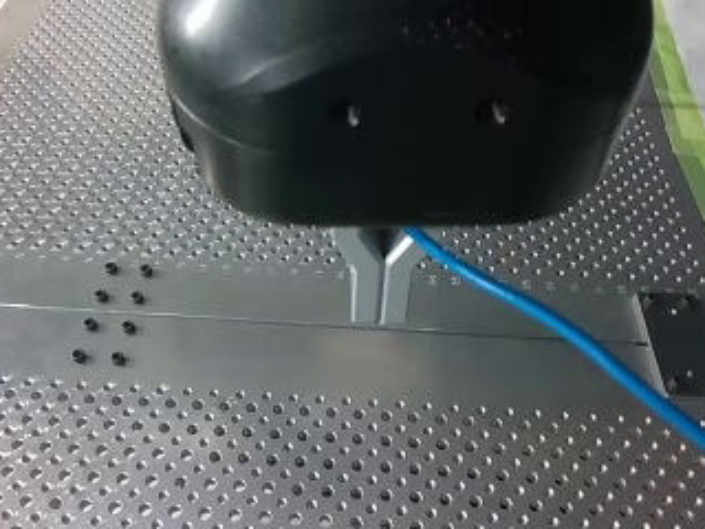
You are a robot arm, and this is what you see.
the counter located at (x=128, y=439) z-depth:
47 centimeters
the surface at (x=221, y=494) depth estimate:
44 centimeters
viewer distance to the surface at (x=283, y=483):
45 centimeters
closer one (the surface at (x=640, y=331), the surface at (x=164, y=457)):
the surface at (x=164, y=457)
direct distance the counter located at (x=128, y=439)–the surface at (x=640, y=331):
41 centimeters
